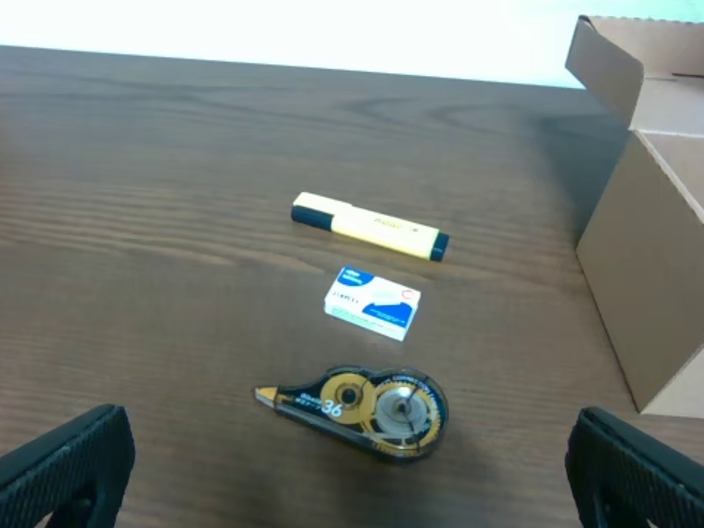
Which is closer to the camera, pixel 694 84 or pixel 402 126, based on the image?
pixel 694 84

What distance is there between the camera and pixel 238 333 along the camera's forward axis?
0.931 feet

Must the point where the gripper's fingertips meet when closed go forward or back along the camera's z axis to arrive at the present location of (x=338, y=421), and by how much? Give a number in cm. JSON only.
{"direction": "forward", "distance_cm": 14.1}

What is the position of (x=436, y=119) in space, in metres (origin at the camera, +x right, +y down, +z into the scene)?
(0.088, -0.150, 0.497)

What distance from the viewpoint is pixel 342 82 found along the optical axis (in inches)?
21.80

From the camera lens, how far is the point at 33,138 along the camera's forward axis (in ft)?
1.426

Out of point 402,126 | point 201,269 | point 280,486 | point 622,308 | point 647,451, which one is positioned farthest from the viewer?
point 402,126

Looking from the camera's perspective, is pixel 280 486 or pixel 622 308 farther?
pixel 622 308

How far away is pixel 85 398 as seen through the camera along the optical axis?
248 millimetres

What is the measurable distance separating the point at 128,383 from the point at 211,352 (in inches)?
1.82

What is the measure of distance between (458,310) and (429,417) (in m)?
0.087

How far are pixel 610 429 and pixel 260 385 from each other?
0.204m

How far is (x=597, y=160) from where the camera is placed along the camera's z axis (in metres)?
0.453

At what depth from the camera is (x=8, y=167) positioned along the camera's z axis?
0.397m

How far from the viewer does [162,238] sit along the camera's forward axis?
1.122ft

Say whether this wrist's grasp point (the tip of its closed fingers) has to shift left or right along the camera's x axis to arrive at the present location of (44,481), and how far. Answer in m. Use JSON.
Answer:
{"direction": "left", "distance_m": 0.044}

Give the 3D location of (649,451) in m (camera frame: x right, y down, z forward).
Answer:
(0.046, 0.029, 0.074)

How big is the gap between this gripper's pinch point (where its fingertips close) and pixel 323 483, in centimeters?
14.6

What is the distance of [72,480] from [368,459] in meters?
0.177

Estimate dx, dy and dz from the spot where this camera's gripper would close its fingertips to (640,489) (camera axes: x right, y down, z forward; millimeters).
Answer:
(47, 1, -22)

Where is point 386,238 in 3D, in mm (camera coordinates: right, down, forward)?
(24, -18, 339)

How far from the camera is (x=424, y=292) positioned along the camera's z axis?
0.316m

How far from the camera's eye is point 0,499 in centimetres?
6.1

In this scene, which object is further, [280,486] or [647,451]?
[280,486]

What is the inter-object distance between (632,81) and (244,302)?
0.271 meters

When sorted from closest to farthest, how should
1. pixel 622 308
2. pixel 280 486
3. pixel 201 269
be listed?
pixel 280 486, pixel 622 308, pixel 201 269
